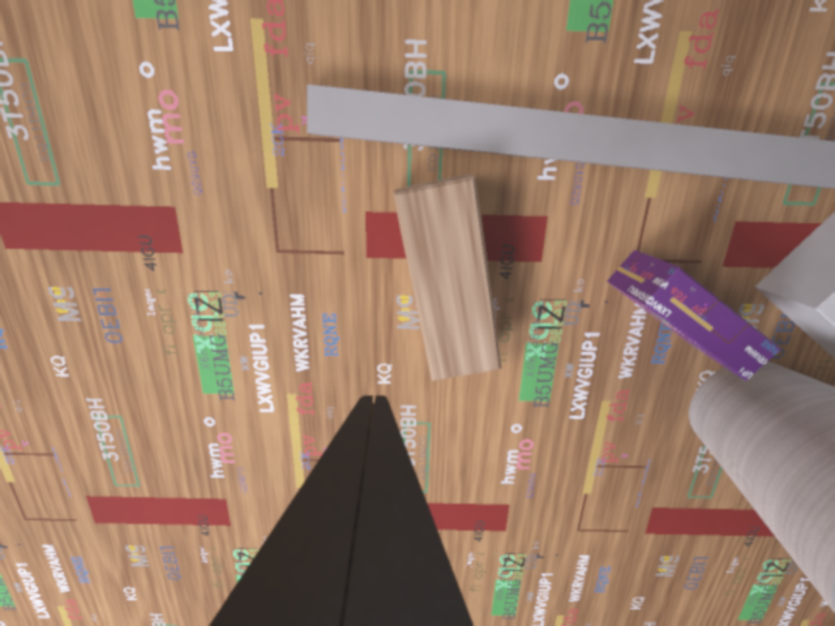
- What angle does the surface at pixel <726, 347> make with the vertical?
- Approximately 90°.
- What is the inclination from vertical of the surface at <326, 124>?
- Approximately 90°.
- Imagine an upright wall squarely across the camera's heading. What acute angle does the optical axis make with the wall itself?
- Approximately 20°.
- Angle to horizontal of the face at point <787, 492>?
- Approximately 83°.
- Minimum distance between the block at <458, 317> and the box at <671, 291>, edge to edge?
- Approximately 2.2 in.
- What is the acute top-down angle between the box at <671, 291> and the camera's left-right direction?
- Approximately 35°.
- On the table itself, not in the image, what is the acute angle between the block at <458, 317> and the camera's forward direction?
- Approximately 11°.
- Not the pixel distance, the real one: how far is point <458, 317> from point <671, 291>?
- Approximately 3.2 in.
